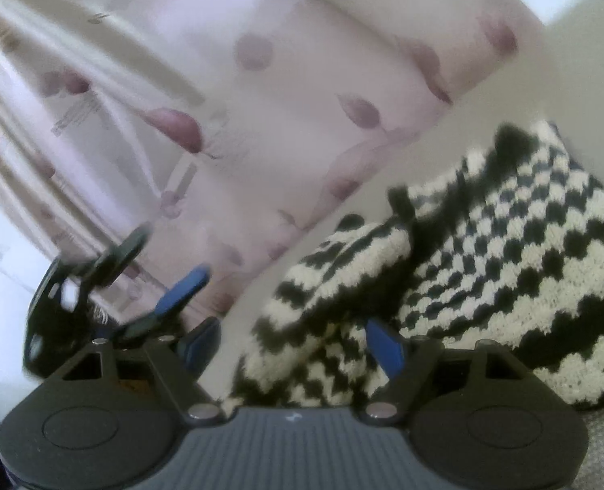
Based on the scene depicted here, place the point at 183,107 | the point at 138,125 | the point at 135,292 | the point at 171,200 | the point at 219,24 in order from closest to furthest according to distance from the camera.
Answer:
the point at 219,24 < the point at 183,107 < the point at 138,125 < the point at 171,200 < the point at 135,292

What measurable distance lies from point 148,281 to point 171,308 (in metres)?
0.77

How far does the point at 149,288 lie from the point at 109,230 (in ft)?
0.78

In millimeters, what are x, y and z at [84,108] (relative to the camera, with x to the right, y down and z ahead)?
(-615, -394, 627)

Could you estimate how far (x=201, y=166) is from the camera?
2.189 ft

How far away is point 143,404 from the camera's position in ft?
0.17

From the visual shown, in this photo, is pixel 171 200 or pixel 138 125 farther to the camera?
pixel 171 200

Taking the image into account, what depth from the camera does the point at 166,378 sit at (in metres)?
0.07

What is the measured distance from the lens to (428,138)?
1.471 ft

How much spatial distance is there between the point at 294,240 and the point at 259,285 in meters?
0.15

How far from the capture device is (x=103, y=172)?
725 mm

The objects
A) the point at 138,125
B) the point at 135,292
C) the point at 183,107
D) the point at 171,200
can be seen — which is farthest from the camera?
the point at 135,292

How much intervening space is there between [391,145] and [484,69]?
23.2 cm

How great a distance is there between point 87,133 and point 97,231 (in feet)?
1.08

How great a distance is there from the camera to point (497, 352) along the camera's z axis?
0.07 metres

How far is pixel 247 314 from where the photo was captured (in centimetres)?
67.4

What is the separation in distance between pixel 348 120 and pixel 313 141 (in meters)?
0.08

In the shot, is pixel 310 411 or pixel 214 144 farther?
pixel 214 144

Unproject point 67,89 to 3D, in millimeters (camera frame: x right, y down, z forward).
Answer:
(-681, -463, 594)

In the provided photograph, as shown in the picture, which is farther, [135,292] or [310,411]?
[135,292]

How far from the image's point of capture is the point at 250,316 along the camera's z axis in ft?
2.13

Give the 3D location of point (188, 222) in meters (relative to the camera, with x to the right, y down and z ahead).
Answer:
(-0.307, -0.062, 0.778)

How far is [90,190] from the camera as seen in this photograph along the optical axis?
2.477 ft
